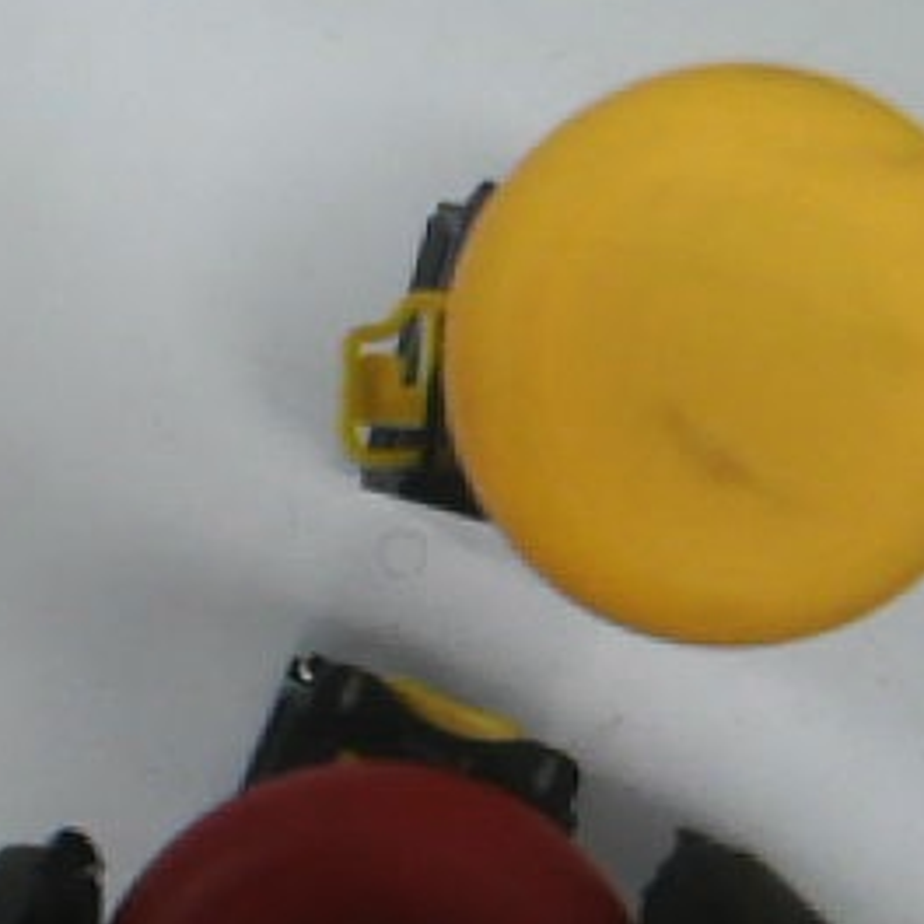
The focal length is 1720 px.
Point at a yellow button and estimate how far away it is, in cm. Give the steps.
Position in the image: (733, 372)
Endpoints: (735, 68), (735, 642)
Size in pixels = 642 - 68 = 574 px
True size ≈ 3.7 cm
Distance from the camera = focal length * true size / size in pixels = 1720 * 3.7 / 574 = 11.1 cm
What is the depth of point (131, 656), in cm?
18.4
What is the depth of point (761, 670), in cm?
19.0
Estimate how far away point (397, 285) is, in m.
0.184
